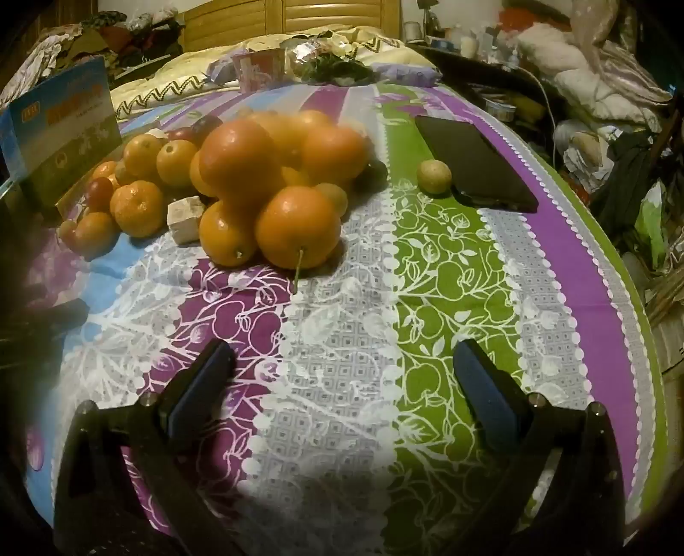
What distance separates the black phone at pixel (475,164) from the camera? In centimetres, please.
18.7 centimeters.
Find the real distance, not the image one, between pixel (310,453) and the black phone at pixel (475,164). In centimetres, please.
22.7 centimeters.
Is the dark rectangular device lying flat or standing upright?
Lying flat
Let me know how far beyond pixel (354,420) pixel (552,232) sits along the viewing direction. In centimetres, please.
5.9 centimeters.
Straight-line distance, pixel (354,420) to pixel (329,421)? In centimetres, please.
0.9 centimeters.
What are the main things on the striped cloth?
Oranges and other round fruit, a small pale block, a dark flat device, a blue and green box
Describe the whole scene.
A gripper with two dark fingers reaches over a surface covered in a striped, patterned cloth in purple, green, grey and blue. A pile of orange fruit sits towards the left, with a dark flat device to the right. Behind it are a wooden headboard, yellow bedding and cluttered heaps of cloth and other items.
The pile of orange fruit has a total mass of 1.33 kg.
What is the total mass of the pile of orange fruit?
1.33 kg
